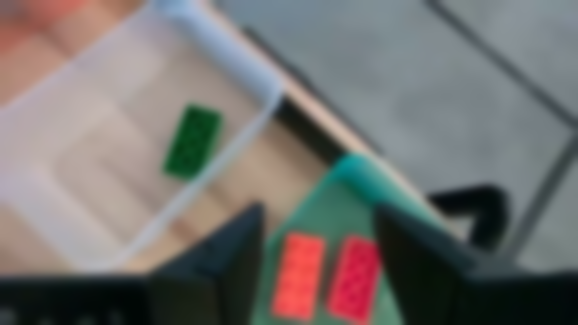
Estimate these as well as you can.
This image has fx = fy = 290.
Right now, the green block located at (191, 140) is 17.6 cm from the gripper tips.
